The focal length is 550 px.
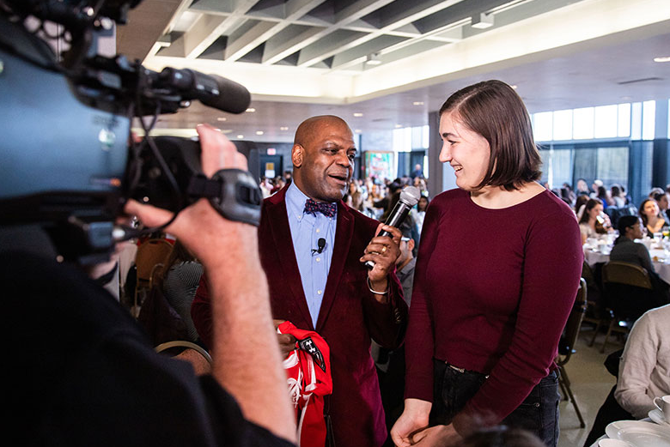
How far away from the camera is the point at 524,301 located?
56.8 inches

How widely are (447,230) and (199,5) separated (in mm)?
4594

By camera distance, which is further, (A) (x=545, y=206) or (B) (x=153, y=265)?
(B) (x=153, y=265)

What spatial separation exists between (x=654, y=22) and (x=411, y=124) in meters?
10.3

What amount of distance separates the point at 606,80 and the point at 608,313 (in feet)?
11.7

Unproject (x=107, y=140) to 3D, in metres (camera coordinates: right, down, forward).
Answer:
(-0.25, -0.09, 0.59)

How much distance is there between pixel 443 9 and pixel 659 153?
1237cm

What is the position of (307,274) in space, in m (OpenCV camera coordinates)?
(-0.10, 0.17, 1.88)

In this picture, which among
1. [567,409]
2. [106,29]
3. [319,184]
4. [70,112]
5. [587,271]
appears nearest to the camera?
[70,112]

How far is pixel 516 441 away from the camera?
0.72m

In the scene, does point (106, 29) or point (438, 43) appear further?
point (438, 43)

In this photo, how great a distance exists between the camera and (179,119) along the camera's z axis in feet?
46.5

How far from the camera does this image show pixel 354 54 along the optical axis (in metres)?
8.27

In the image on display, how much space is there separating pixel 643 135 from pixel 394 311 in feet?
56.1

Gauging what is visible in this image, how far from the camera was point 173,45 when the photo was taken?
813cm

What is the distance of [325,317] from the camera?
1785 mm

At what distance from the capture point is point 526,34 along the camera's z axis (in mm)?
6609

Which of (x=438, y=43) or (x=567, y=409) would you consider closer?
(x=567, y=409)

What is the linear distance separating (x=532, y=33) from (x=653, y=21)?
1555 mm

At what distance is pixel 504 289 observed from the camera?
4.89ft

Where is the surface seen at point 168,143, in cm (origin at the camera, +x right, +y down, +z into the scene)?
(-22, -10, 70)

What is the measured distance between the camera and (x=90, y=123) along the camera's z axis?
1.85ft

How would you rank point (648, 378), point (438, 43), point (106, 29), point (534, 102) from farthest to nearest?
point (534, 102)
point (438, 43)
point (648, 378)
point (106, 29)
